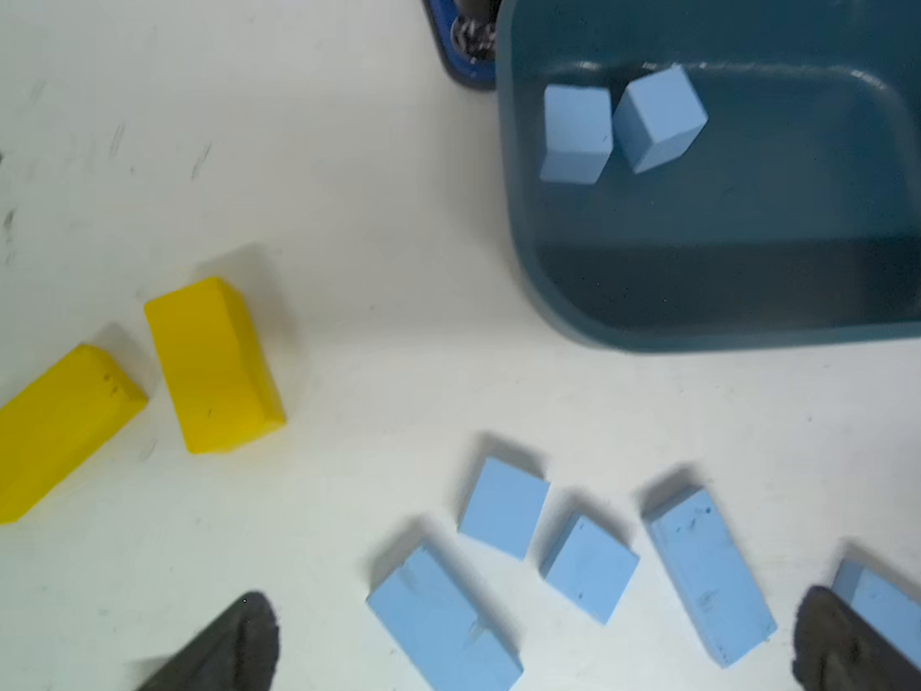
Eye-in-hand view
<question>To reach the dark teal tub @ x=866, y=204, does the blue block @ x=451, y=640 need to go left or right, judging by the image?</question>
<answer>Right.</answer>
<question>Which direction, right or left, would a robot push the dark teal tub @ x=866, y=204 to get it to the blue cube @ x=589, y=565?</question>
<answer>Left.</answer>
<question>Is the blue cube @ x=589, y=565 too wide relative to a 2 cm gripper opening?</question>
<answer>Yes.</answer>
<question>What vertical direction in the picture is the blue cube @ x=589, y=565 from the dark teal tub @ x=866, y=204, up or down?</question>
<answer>Down.</answer>
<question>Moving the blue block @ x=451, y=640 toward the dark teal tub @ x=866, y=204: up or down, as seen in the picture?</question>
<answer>Up.</answer>
